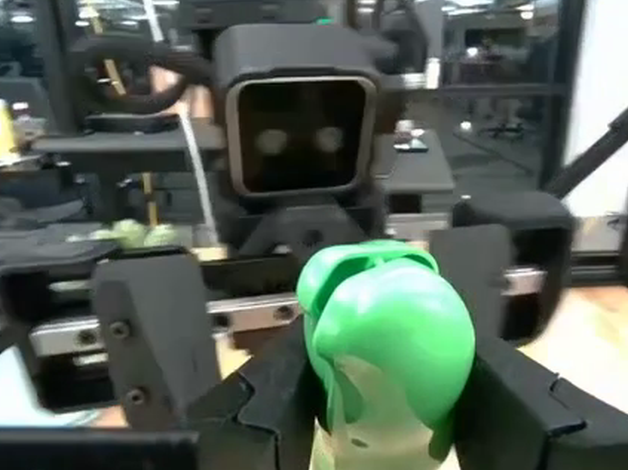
- farther from lens, the surface at column 322, row 196 or the surface at column 452, row 89: surface at column 452, row 89
- farther item, the surface at column 505, row 86 vs the surface at column 373, row 295: surface at column 505, row 86
- the surface at column 34, row 340 z-depth (mm): 147
- depth to the surface at column 444, row 368 (mm): 77
- the surface at column 309, row 323 depth (from camera) (mm): 87
